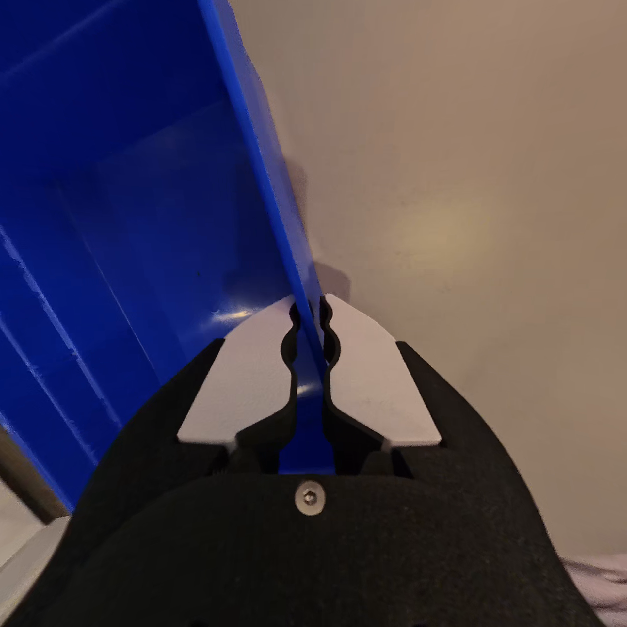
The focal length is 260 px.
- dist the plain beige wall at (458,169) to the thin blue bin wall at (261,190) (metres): 0.135
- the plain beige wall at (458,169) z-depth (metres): 0.166
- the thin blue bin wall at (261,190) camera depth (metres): 0.101
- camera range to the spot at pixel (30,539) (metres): 1.685
